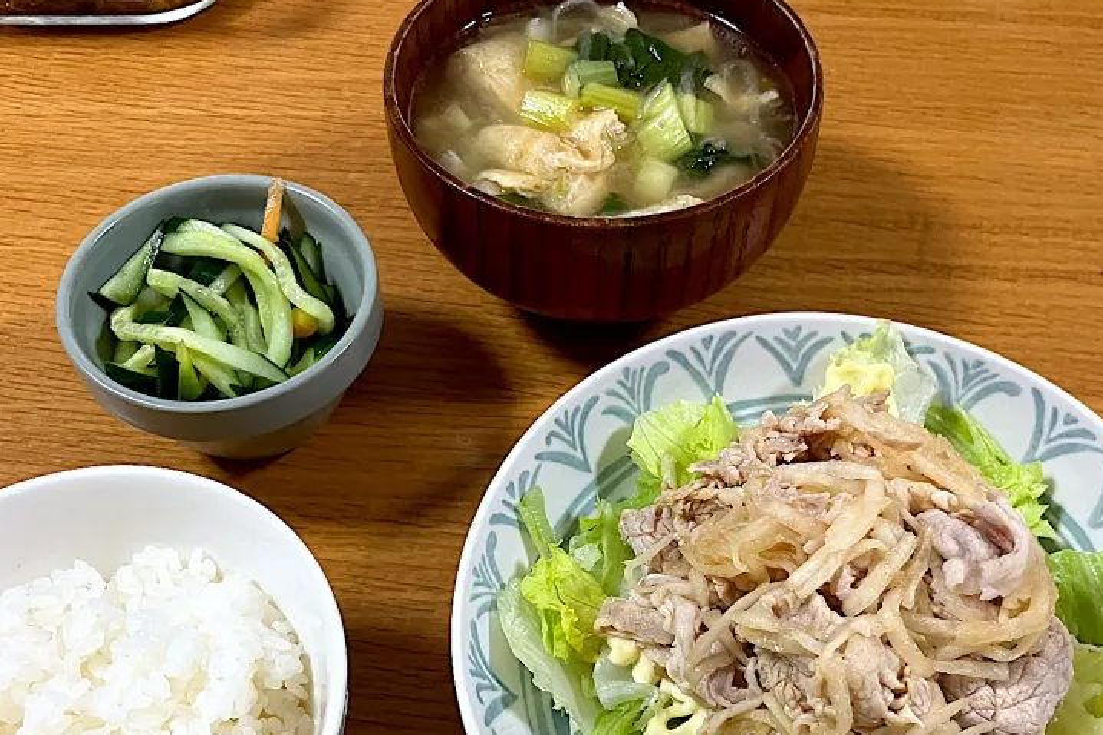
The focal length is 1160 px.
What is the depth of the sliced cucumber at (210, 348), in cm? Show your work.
Edge pixels: (114, 326), (284, 372)
Actual size ≈ 4.6 cm
Apparent size = sqrt((284 - 114)^2 + (372 - 326)^2) = 176 px
Depth = focal length * actual size / apparent size = 1160 * 4.6 / 176 = 30.3 cm
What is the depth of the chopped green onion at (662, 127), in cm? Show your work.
Edge pixels: (649, 93), (673, 160)
Actual size ≈ 2.1 cm
Apparent size = sqrt((673 - 649)^2 + (160 - 93)^2) = 71 px
Depth = focal length * actual size / apparent size = 1160 * 2.1 / 71 = 34.3 cm
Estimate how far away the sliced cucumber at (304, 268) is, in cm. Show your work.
Edge pixels: (295, 239), (302, 306)
Actual size ≈ 1.9 cm
Apparent size = sqrt((302 - 295)^2 + (306 - 239)^2) = 67 px
Depth = focal length * actual size / apparent size = 1160 * 1.9 / 67 = 32.9 cm
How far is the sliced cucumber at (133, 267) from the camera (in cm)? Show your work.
Edge pixels: (162, 228), (98, 296)
Actual size ≈ 2.5 cm
Apparent size = sqrt((162 - 98)^2 + (296 - 228)^2) = 93 px
Depth = focal length * actual size / apparent size = 1160 * 2.5 / 93 = 31.2 cm
